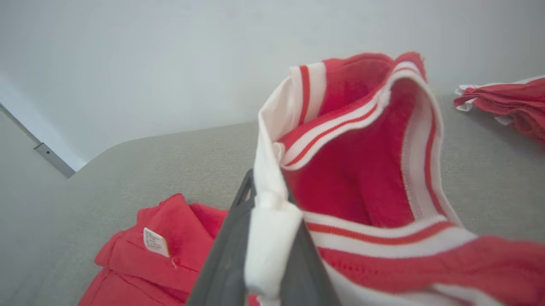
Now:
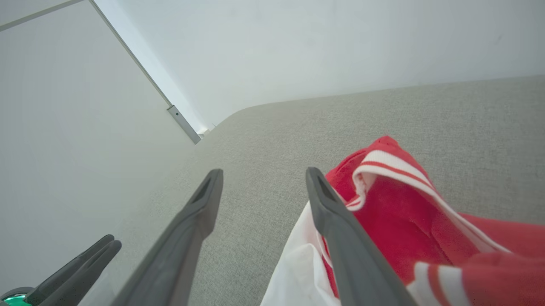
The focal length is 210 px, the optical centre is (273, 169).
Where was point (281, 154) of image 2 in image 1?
[130, 190]
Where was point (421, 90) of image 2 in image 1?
[228, 141]
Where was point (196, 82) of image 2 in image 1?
[70, 120]
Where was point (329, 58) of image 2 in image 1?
[194, 108]
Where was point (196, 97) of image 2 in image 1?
[72, 134]
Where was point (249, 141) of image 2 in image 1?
[110, 180]
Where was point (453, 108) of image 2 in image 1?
[234, 154]
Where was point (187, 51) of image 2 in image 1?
[59, 90]
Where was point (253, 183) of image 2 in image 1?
[103, 215]
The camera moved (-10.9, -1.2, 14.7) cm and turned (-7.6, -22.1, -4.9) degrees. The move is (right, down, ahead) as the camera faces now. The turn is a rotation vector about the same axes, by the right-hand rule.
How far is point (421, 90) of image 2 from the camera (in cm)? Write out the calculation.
Same point in image 1: (228, 141)
Lens distortion: small
Corrected for the turn = (228, 141) rotated by (7.6, 22.1, 4.9) degrees = (314, 112)
Shift in x = 314 - 421 = -107 px
Pixels from centre = 314 - 273 = 41 px
Depth = (focal length * move right - pixels from centre * move ahead) / shift = (210 * (-10.9) - 41 * 14.7) / (-107) = (-2289 - 602.7) / (-107) = -2891.7 / (-107) = 27.0 cm
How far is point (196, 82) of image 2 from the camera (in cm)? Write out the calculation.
Same point in image 1: (70, 120)
Lens distortion: too large to triangulate
Depth by eye ≈ 86.1 cm
